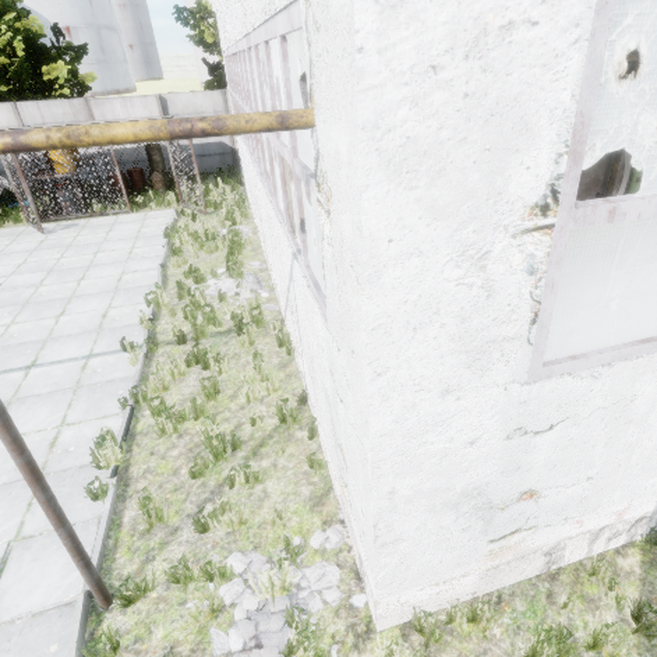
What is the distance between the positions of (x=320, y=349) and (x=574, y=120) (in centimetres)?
317

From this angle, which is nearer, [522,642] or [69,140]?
[69,140]

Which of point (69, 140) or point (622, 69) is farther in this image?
point (622, 69)

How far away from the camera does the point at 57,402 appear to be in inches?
311

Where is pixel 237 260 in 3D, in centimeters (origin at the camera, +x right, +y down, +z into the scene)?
(-239, -186, 1205)

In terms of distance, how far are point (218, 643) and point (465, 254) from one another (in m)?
4.37

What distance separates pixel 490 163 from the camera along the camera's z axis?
2270mm

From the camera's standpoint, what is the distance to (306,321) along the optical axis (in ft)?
18.3

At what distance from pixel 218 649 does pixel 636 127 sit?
58.4ft

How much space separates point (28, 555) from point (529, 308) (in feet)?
19.9

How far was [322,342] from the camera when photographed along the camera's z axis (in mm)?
4469

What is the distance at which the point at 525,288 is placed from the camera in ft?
9.00

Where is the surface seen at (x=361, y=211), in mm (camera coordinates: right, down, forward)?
(176, -603, 2246)

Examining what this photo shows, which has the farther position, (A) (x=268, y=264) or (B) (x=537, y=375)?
(A) (x=268, y=264)

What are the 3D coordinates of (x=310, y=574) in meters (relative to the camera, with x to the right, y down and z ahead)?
(-0.18, 2.60, 4.91)

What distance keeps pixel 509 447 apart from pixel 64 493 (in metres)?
5.75

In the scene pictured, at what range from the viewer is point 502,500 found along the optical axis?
3863 millimetres

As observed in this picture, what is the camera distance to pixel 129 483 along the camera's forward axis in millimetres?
6284

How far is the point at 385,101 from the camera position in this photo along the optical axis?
200 cm

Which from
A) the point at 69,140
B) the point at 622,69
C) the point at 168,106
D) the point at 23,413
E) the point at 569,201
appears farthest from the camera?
the point at 168,106

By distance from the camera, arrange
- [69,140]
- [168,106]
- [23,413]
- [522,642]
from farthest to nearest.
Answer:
[168,106], [23,413], [522,642], [69,140]

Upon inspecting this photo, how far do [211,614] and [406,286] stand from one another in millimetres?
4088

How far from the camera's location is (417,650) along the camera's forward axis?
3936 mm
